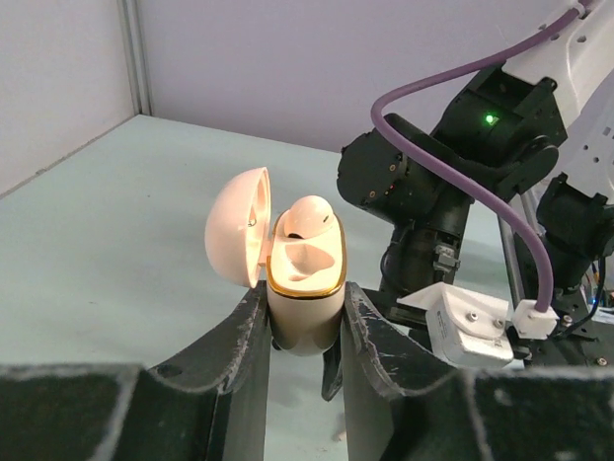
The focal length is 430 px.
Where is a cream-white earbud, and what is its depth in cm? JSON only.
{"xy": [310, 216], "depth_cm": 13.5}
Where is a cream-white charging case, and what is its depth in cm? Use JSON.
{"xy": [304, 262], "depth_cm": 12.2}
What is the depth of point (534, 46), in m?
0.309
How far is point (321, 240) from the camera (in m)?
0.130
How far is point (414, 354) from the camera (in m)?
0.086
